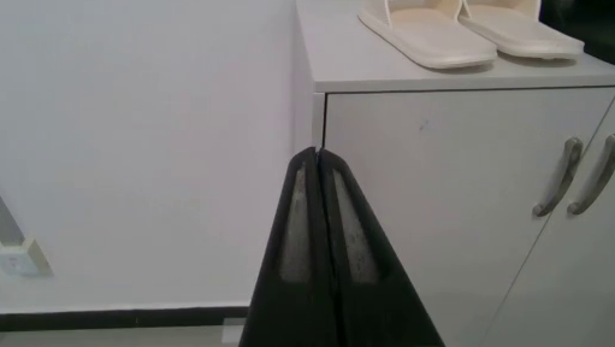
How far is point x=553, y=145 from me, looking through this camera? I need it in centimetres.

Somewhere near 32.7cm.

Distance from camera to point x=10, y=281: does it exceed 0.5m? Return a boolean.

True

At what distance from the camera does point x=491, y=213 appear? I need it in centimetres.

Maybe 36.5cm.

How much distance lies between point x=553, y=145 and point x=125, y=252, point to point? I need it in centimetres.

Somewhere around 64.5cm.

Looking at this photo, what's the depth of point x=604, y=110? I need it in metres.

The depth is 0.314m.

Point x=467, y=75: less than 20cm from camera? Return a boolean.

False

